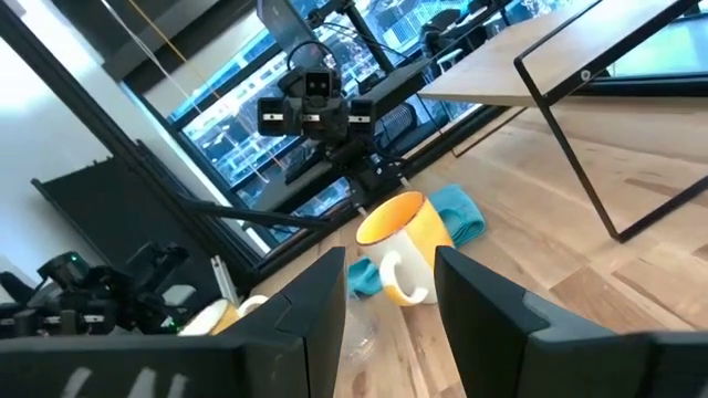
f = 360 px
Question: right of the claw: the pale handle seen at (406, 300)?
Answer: yep

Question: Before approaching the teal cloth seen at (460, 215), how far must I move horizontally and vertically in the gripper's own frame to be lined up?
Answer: right: 0.118 metres, then down: 0.128 metres

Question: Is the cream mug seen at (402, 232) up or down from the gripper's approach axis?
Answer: down

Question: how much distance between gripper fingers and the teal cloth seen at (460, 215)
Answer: 0.377 metres

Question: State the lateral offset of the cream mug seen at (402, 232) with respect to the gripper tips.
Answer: right: 0.027 metres

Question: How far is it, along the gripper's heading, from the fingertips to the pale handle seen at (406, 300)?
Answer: 0.183 metres

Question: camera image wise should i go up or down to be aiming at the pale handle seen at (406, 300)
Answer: down

